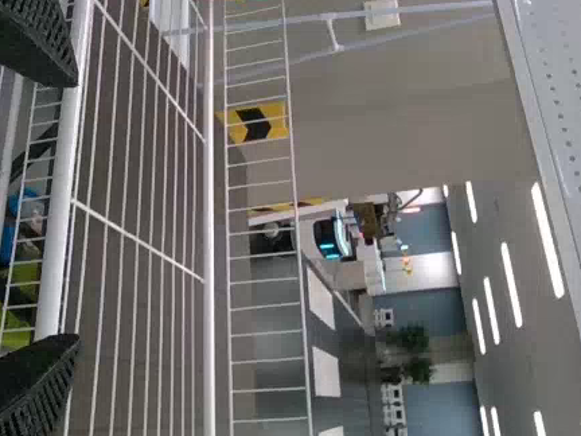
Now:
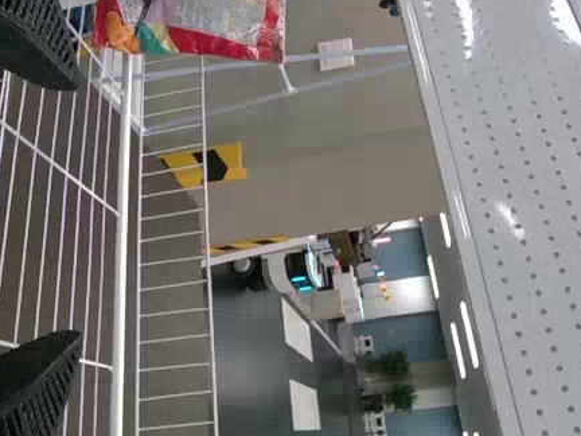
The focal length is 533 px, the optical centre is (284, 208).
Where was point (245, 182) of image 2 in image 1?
[287, 141]
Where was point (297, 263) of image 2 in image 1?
[325, 231]
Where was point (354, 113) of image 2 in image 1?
[399, 73]
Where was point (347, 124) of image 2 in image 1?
[392, 84]
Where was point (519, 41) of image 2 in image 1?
out of view
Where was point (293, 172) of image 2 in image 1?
[335, 132]
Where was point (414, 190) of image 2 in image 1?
[454, 154]
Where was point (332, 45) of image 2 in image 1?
[377, 4]
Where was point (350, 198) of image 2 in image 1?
[389, 161]
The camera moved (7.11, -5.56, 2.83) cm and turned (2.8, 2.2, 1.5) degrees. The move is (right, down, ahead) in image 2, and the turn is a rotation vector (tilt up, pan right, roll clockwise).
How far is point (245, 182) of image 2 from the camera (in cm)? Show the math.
Match in image 1: (287, 141)
Lens distortion: small
Corrected for the turn = (287, 141) rotated by (-2.8, -2.2, -1.5) degrees = (265, 167)
Disparity in x = 265 - 245 = 20 px
Pixels from centre = 265 - 284 = -19 px
Depth = (focal length * move right - pixels from centre * move ahead) / disparity = (533 * 7.11 - (-19) * 2.83) / 20 = (3789.63 - (-53.77)) / 20 = 3843.4 / 20 = 192.2 cm
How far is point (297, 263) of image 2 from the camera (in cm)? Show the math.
Match in image 1: (325, 231)
Lens distortion: small
Corrected for the turn = (325, 231) rotated by (-2.8, -2.2, -1.5) degrees = (305, 256)
Disparity in x = 305 - 297 = 8 px, too small to triangulate
Estimated depth: about 420.4 cm
